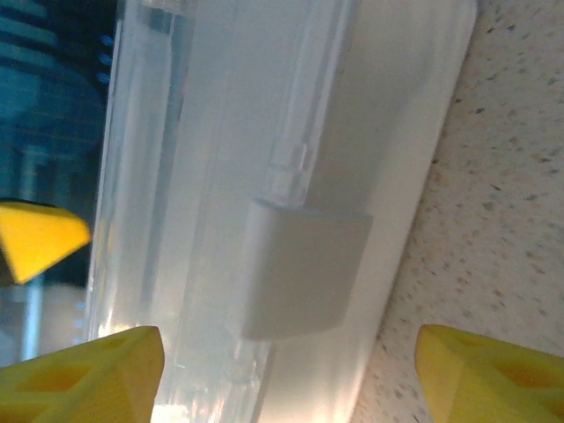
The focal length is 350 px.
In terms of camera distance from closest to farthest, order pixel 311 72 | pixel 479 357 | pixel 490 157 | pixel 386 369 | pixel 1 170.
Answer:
pixel 479 357
pixel 311 72
pixel 490 157
pixel 386 369
pixel 1 170

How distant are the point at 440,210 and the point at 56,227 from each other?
0.781ft

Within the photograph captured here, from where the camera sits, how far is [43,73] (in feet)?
2.094

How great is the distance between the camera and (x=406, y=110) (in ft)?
0.447

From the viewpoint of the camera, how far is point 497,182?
0.127 m

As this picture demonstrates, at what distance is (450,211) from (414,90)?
51 millimetres

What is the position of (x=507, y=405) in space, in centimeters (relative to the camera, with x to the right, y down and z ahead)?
(3.7, 3.2, 5.6)

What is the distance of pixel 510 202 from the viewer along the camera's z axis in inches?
4.83

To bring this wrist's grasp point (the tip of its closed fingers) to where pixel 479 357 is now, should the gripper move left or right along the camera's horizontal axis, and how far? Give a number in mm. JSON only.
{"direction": "right", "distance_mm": 39}

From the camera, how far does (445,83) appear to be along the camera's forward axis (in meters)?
0.142

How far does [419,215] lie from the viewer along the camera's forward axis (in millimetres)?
156

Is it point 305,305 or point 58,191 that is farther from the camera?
point 58,191

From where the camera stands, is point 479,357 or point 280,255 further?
point 280,255

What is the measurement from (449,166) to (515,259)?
0.149ft

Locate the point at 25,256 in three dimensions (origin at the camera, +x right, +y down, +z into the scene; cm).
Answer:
(-17.8, 2.9, 23.6)

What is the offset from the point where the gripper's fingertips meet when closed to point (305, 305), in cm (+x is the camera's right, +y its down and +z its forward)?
(0.7, -0.2, 3.2)

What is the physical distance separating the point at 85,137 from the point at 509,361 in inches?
30.64

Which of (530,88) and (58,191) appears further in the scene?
(58,191)

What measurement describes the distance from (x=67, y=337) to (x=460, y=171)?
81.4cm

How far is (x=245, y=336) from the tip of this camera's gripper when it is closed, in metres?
0.029

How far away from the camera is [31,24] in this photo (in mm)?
621

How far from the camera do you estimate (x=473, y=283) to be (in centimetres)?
13.2

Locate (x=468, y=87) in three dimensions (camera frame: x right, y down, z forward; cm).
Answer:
(7.6, -5.2, 14.1)

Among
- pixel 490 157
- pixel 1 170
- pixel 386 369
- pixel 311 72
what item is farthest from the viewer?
pixel 1 170

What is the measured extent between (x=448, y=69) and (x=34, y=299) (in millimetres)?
800

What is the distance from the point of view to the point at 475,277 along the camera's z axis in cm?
13.2

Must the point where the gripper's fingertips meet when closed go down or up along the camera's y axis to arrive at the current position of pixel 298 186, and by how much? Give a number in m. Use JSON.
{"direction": "up", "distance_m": 0.044}
